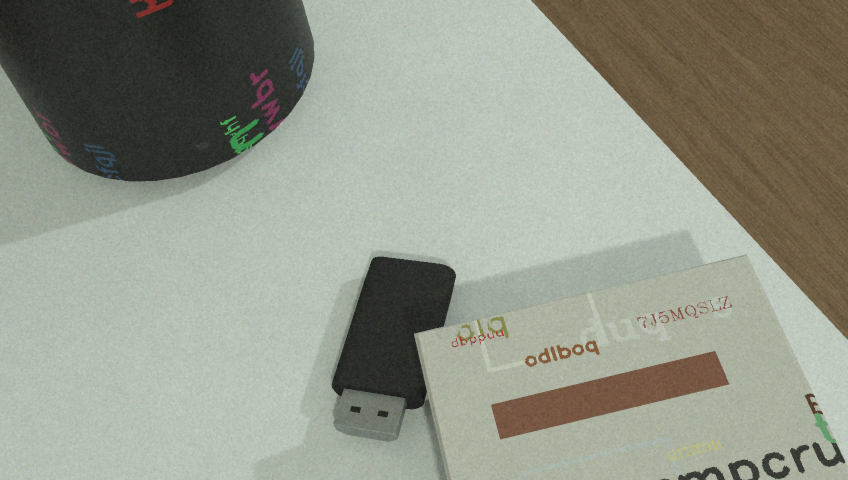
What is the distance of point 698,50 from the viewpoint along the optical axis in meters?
1.370

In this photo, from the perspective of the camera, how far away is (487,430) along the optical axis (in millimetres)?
196

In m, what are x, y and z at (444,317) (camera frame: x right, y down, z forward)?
(0.005, 0.018, 0.241)

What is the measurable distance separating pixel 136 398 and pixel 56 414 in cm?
1.9

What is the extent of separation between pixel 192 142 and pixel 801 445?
0.523 ft

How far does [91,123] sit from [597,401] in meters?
0.141

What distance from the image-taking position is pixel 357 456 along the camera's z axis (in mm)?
228

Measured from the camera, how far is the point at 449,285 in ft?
0.800

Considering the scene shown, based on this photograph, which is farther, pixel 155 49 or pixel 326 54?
pixel 326 54

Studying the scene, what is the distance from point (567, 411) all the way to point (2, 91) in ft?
0.668

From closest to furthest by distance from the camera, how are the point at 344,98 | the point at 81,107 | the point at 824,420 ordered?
the point at 824,420 → the point at 81,107 → the point at 344,98

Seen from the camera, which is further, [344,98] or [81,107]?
[344,98]

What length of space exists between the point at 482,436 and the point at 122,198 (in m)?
0.133

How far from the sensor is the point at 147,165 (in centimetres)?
26.9

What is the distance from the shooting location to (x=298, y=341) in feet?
0.810

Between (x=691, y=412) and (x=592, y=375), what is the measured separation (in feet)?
0.063

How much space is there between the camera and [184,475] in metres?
0.231

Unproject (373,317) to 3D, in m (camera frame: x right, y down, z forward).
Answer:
(-0.011, 0.018, 0.239)

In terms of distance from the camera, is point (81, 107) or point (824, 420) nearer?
point (824, 420)

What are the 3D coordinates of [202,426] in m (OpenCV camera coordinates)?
(-0.050, 0.042, 0.237)

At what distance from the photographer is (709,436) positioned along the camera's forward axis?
0.624 feet

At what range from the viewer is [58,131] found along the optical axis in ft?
0.878

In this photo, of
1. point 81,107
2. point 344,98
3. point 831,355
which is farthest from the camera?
point 344,98
